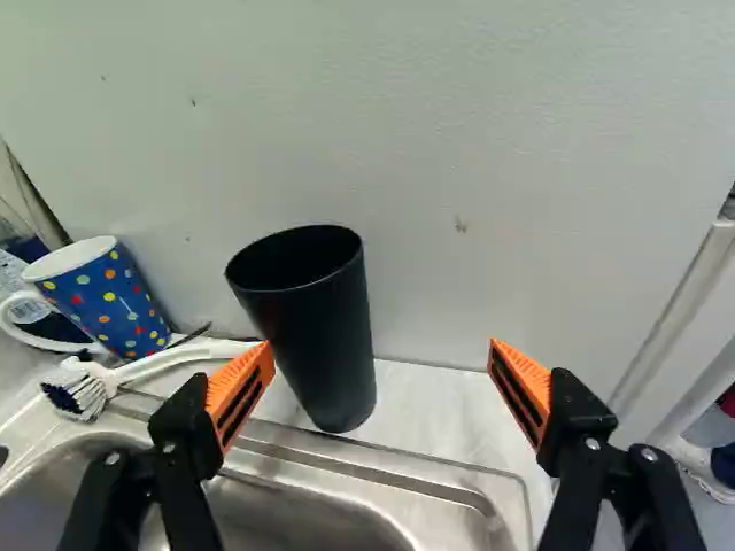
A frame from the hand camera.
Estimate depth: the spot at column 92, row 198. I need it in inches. ~11.6 inches.
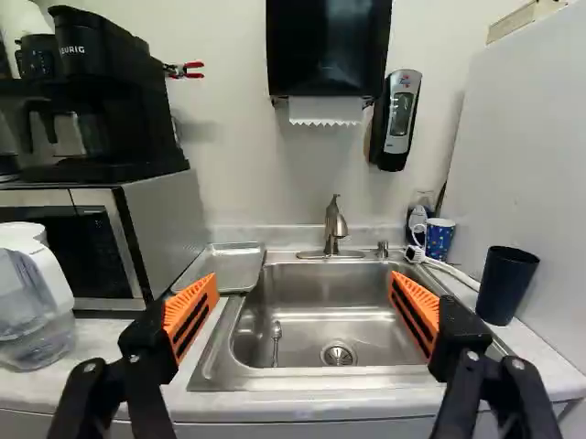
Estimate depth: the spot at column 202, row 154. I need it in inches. ~31.1 inches.
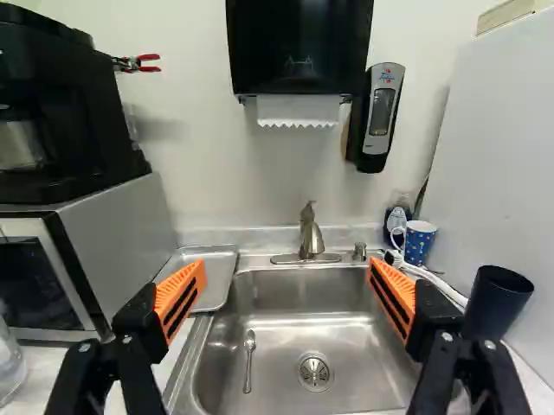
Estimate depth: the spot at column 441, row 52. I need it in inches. ~23.7 inches.
